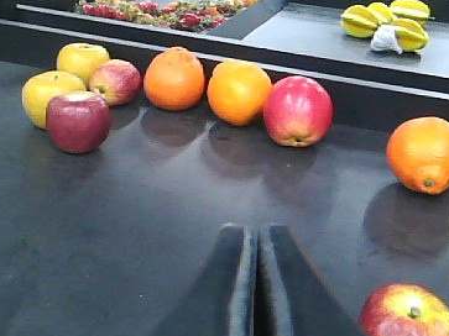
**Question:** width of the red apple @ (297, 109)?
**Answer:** Around 9.4cm across.

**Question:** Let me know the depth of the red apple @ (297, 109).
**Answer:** 81.1cm or so.

